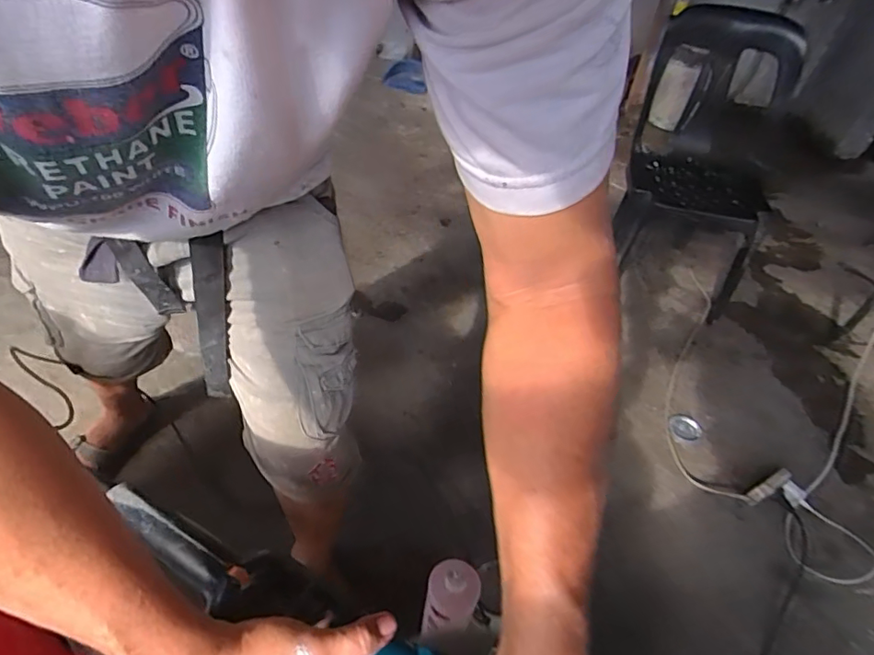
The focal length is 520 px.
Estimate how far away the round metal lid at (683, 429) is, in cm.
131.8
